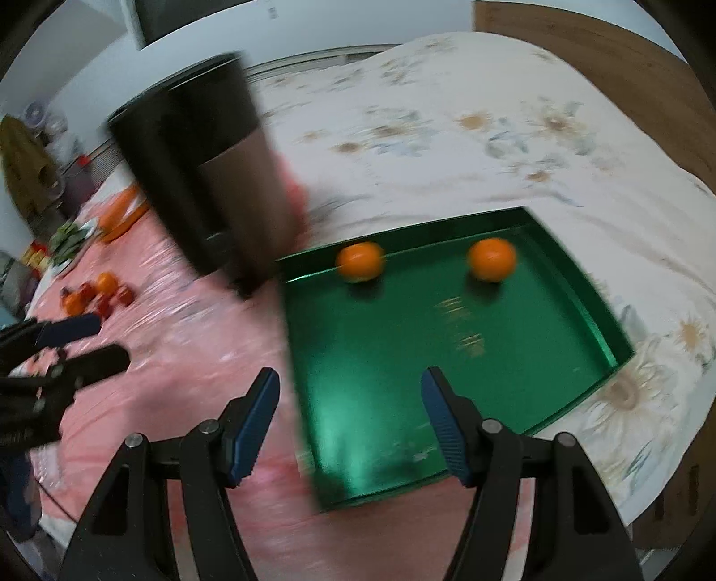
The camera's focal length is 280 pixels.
**Question:** Give me the range from the camera to pixel (182, 284). (Unit: cm) Leave out the unit.
**Answer:** 30

**Question:** Tell me if the tall dark appliance is nearer to the camera than 30 cm. Reply YES or NO. Don't guess: give 'unknown' if it isn't shown.
**Answer:** YES

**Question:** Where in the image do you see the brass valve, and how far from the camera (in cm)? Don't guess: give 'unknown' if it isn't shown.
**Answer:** unknown

**Question:** From where this photo was taken, how far away is the green tray at (381, 358) in cm? Leave out the unit. Don't guess: give 'unknown' if it isn't shown.
**Answer:** 22

